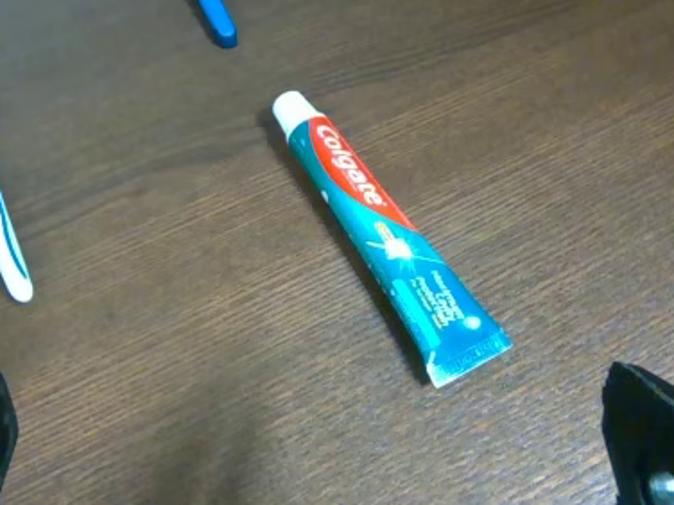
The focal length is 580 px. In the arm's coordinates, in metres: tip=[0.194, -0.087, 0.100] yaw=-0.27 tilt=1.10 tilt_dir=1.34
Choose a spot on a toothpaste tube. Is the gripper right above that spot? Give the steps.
Toothpaste tube: at (457, 333)
Spot straight below the gripper: below the image
Gap right in the image ~ 0.054 m
Gap up in the image ~ 0.057 m
Image right, in the arm's axes = (cos(yaw), sin(yaw)) = (cos(-0.27), sin(-0.27)) = (0.964, -0.267)
Image up, in the arm's axes = (-sin(yaw), cos(yaw)) = (0.267, 0.964)
Move = gap right * image right + gap up * image up = 0.054 * (0.964, -0.267) + 0.057 * (0.267, 0.964) = (0.067, 0.041) m
New position = tip + move = (0.194, -0.087) + (0.067, 0.041) = (0.261, -0.046) m
Length of the move = sqrt(0.067**2 + 0.041**2) = 0.079 m
Lined up (within 0.02 m)? 0.079 >= 0.02, so no
